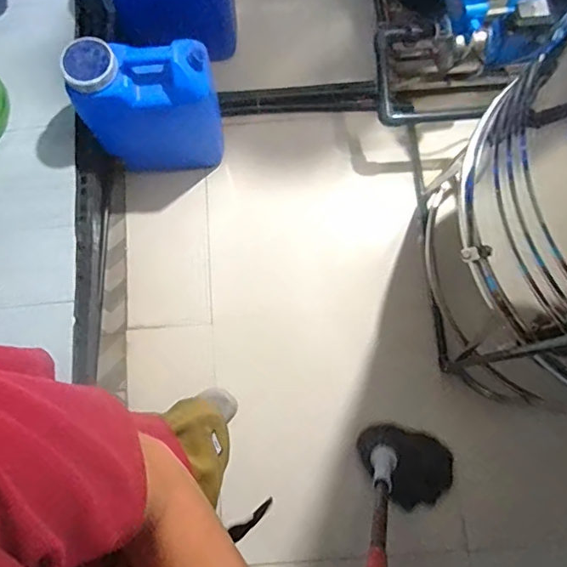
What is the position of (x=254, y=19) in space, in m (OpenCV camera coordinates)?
(-0.098, -0.899, 1.701)

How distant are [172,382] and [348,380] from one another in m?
0.496

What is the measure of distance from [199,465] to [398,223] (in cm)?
106.1

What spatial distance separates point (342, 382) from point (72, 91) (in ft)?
3.318

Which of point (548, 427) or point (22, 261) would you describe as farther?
point (548, 427)

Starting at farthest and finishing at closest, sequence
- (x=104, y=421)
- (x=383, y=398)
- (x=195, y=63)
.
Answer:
(x=383, y=398) → (x=195, y=63) → (x=104, y=421)

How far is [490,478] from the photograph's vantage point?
1.546 metres

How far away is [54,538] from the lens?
0.755 ft

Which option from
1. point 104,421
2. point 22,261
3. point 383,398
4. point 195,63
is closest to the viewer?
point 104,421

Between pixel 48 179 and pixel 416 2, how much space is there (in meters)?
1.146

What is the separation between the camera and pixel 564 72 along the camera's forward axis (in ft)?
2.590

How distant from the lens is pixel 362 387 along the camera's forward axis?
143.8 cm

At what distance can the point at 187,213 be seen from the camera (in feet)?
4.981

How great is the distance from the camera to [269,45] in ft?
5.699

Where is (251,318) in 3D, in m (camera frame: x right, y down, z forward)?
(-0.095, 0.102, 1.497)

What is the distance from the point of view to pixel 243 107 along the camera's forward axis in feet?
4.988

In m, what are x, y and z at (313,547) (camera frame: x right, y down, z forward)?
(0.074, 0.663, 1.307)

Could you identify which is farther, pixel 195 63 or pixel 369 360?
pixel 369 360

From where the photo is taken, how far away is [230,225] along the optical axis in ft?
5.069

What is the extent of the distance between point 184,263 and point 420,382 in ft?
2.443

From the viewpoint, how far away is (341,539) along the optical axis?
1295 millimetres

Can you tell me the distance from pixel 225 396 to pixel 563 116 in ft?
3.239
